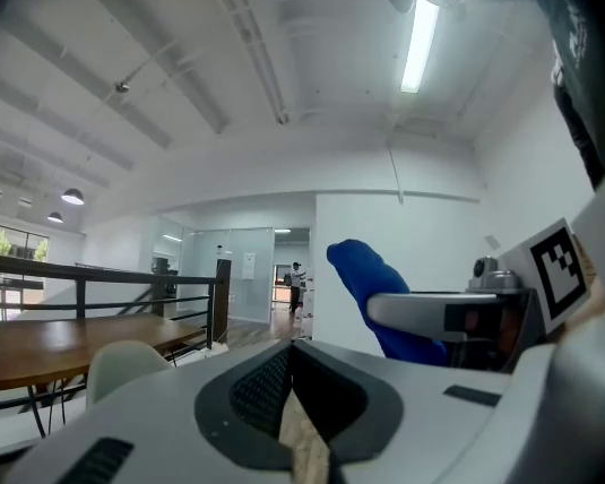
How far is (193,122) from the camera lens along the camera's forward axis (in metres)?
2.35

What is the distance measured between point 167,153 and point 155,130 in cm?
57.3

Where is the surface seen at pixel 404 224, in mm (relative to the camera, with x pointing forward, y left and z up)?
(1853, -1175, 216)

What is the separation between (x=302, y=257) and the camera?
4408mm

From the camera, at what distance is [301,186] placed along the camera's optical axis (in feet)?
6.83

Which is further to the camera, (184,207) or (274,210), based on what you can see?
(274,210)

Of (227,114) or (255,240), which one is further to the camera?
(255,240)

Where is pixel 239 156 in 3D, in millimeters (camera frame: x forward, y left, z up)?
(2399, 944, 1331)

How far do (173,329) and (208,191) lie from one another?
2173 millimetres

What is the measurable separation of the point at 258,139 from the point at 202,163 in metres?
1.03

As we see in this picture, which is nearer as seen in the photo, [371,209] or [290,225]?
[371,209]

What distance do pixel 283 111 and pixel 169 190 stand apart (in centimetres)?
234.8

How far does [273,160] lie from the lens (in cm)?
226.7

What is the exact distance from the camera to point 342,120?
7.432 ft

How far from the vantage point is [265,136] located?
242.7 centimetres

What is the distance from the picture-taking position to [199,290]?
3.56 meters

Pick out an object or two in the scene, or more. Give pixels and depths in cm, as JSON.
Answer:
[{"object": "cloth", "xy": [369, 292], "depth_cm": 13.1}]

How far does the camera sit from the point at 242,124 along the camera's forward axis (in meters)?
2.54
